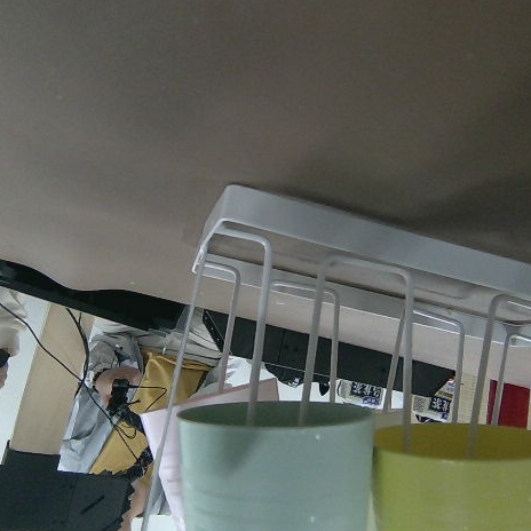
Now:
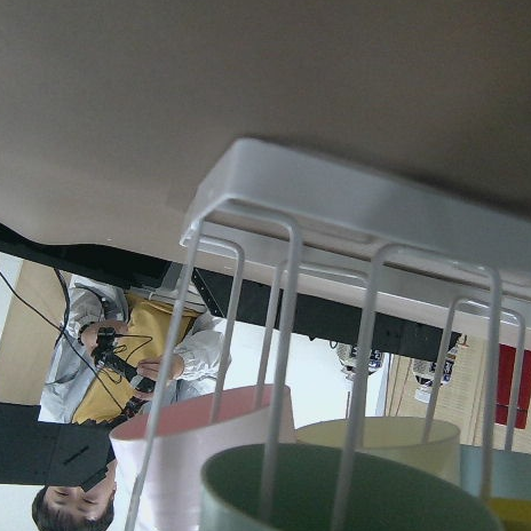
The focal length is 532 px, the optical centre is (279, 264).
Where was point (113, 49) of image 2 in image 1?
[158, 139]
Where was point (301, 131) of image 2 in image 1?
[262, 179]
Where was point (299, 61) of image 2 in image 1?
[252, 143]
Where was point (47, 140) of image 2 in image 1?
[105, 193]
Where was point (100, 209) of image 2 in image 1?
[130, 250]
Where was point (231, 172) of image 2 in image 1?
[223, 205]
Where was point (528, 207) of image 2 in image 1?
[410, 223]
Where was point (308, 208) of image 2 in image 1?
[270, 226]
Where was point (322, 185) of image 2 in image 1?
[278, 212]
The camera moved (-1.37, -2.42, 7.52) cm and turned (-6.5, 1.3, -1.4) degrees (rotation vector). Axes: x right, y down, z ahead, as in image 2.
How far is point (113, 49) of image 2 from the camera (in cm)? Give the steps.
Match in image 1: (158, 139)
Lens distortion: small
Corrected for the turn = (158, 139) rotated by (6.5, -1.3, 1.4) degrees = (145, 69)
Shift in x = 145 − 113 = 32 px
Pixels from centre = 145 − 279 = -134 px
Depth = (focal length × move right − pixels from centre × move ahead) ÷ shift = (532 × (-1.37) − (-134) × 7.52) ÷ 32 = (-728.84 − (-1007.68)) ÷ 32 = 278.84 ÷ 32 = 8.7 cm
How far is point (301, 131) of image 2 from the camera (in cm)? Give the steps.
Match in image 1: (262, 179)
Lens distortion: small
Corrected for the turn = (262, 179) rotated by (6.5, -1.3, 1.4) degrees = (252, 115)
Shift in x = 252 − 301 = -49 px
Pixels from centre = 252 − 279 = -27 px
Depth = (focal length × move right − pixels from centre × move ahead) ÷ shift = (532 × (-1.37) − (-27) × 7.52) ÷ (-49) = (-728.84 − (-203.04)) ÷ (-49) = -525.8 ÷ (-49) = 10.7 cm
